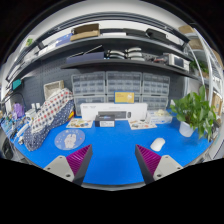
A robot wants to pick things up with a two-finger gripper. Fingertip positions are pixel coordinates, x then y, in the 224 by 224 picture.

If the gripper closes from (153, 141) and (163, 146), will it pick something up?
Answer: Yes

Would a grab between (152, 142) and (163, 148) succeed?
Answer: Yes

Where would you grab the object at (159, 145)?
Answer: [[152, 142], [163, 147]]

